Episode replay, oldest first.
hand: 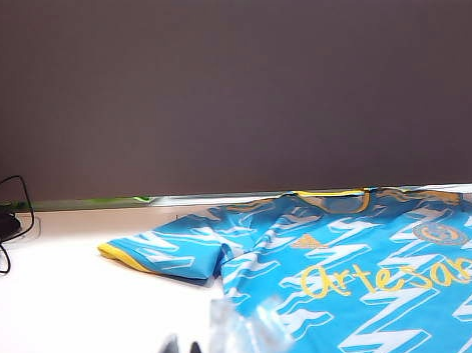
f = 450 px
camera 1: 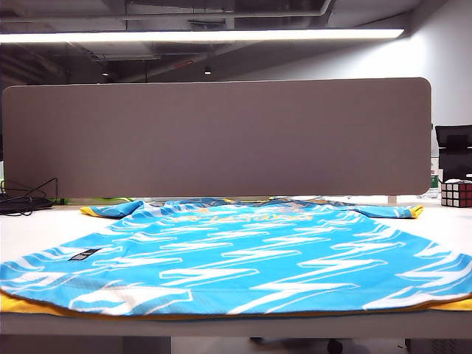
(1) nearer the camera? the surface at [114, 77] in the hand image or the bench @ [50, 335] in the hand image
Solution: The bench @ [50, 335] in the hand image.
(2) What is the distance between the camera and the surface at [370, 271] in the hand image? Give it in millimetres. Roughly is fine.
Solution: ~555 mm.
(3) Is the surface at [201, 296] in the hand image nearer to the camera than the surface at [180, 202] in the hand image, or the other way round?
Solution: The surface at [201, 296] in the hand image.
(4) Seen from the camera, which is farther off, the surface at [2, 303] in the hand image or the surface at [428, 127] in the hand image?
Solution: The surface at [428, 127] in the hand image.
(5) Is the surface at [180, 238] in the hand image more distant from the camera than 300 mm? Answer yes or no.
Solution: Yes.
